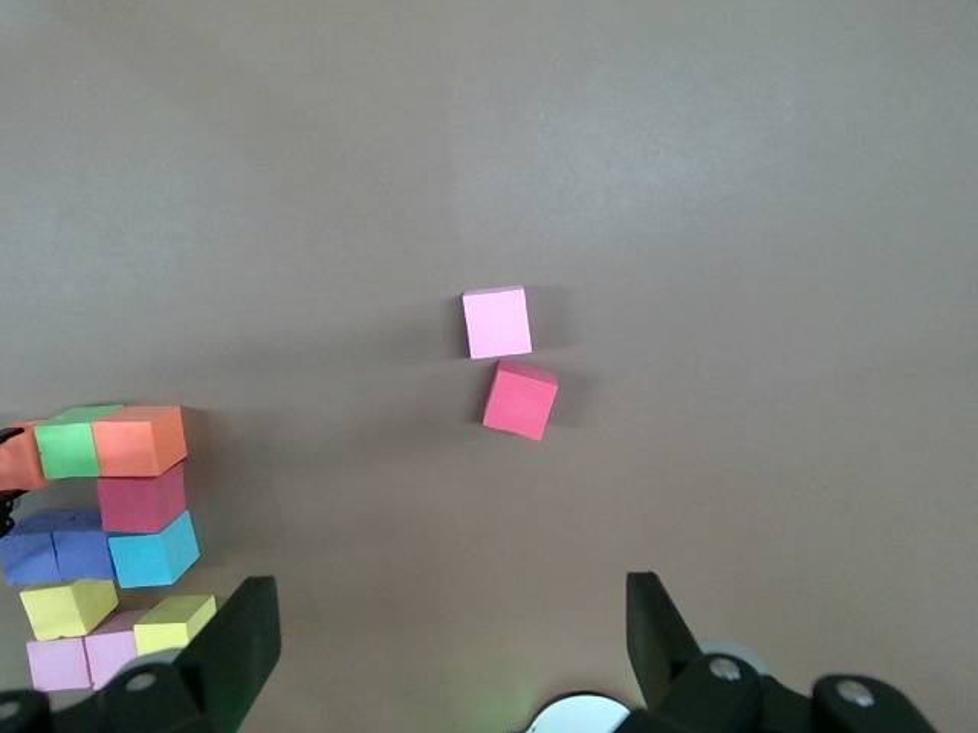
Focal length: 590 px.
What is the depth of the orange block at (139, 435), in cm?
63.3
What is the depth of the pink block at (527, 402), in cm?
57.1
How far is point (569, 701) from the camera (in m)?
0.709
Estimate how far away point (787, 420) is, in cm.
63.5
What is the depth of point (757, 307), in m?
0.610
